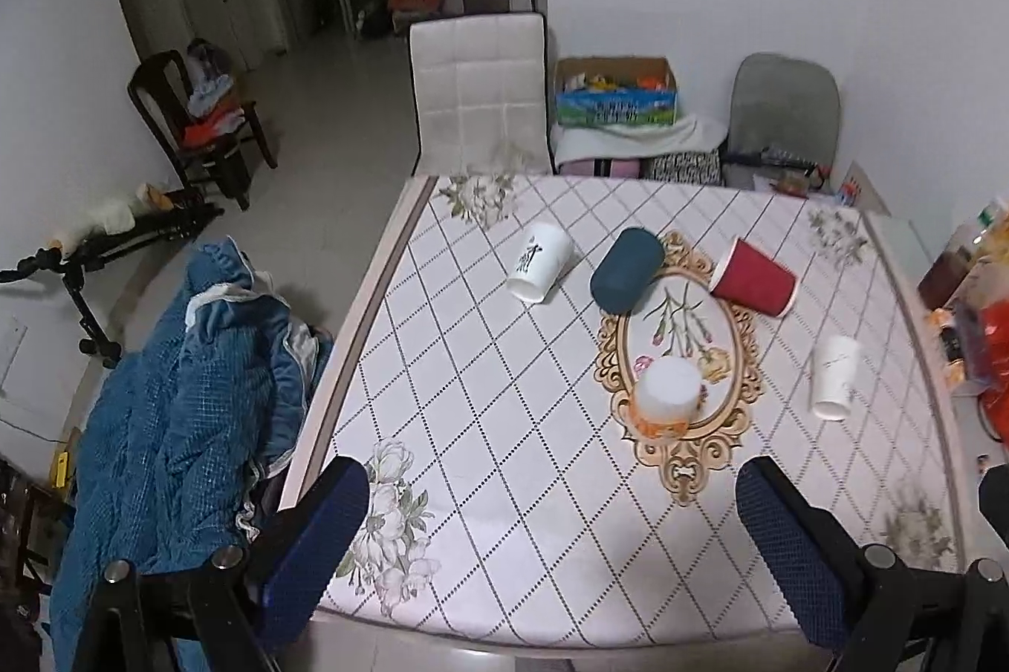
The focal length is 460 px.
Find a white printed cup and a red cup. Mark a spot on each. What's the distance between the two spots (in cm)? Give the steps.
White printed cup: pixel (540, 261), depth ≈ 57.9 cm
Red cup: pixel (753, 278), depth ≈ 55.4 cm
Difference across the image ≈ 28.0 cm
Depth difference = 57.9 − 55.4 = 2.5 cm
Straight-line distance = √(difference across the image² + depth difference²) = √(28.0² + 2.5²) = 28.1 cm
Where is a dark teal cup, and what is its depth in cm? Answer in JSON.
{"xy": [627, 270], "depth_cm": 56.7}
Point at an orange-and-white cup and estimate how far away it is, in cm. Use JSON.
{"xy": [668, 393], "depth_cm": 42.7}
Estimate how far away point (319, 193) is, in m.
1.976
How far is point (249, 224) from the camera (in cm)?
186.6
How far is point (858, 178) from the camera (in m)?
1.140
